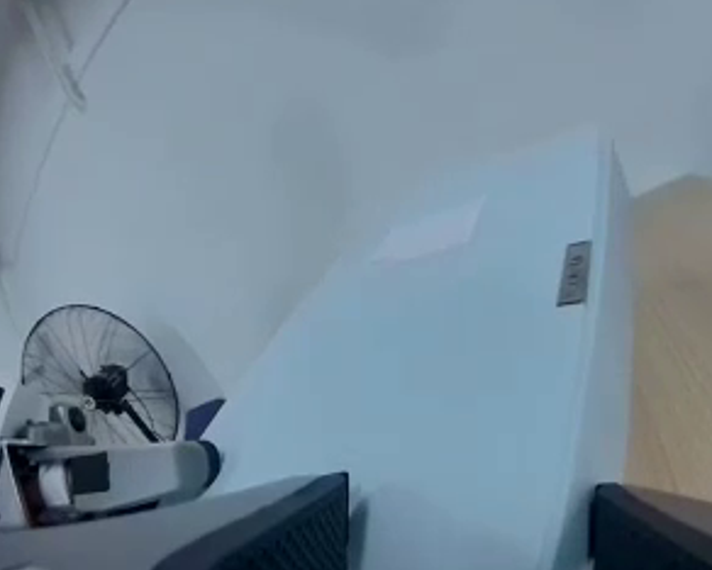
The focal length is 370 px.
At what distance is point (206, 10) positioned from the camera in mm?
999

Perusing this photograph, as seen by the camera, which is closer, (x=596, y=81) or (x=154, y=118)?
(x=596, y=81)

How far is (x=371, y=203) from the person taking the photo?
970 millimetres

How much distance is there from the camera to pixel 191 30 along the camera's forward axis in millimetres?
1043

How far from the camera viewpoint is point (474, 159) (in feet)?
2.664

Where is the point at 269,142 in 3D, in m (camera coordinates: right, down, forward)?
(-0.254, -0.396, 1.049)

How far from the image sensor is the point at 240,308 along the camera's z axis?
4.376ft

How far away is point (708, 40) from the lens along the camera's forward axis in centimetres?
47.2

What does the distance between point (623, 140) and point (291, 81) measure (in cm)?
83.8

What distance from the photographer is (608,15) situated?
1.859ft

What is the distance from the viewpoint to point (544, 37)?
0.648 meters

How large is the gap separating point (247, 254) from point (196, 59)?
0.622 meters

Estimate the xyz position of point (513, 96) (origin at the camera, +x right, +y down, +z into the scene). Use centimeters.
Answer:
(32.4, -43.0, 72.3)

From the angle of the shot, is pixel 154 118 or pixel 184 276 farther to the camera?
pixel 184 276

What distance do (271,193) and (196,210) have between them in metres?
0.337

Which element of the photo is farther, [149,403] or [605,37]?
[149,403]

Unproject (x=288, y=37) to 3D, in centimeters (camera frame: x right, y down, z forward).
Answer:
(-20.8, -64.3, 91.6)

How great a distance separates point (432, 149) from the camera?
85.0 cm

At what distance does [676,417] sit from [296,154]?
3.371ft

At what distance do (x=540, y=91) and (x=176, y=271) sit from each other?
4.395 ft

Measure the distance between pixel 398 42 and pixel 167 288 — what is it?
4.006 feet

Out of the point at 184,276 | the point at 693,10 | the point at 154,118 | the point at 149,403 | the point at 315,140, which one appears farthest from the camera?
the point at 149,403

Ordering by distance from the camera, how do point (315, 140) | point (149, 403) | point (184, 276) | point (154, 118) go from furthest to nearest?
point (149, 403)
point (184, 276)
point (154, 118)
point (315, 140)
